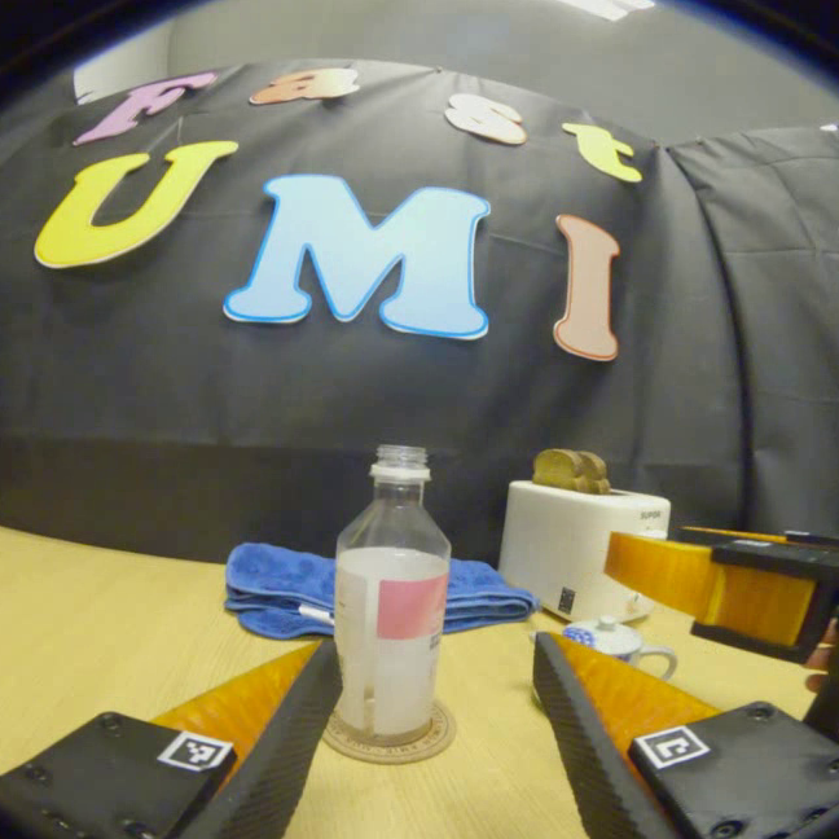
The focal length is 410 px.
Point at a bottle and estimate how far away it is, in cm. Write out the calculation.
Pixel: (391, 613)
Edges: (335, 593), (445, 598)
Size in pixels = √((445 - 335)² + (598 - 593)²) = 110 px
True size ≈ 5.6 cm
Depth = focal length × true size / size in pixels = 410 × 5.6 / 110 = 20.9 cm
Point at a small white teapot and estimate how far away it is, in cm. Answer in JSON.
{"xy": [624, 641], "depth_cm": 24.3}
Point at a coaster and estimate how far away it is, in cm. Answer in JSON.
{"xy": [391, 741], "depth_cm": 20.6}
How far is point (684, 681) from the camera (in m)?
0.297
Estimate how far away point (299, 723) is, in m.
0.092
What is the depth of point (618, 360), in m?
0.662
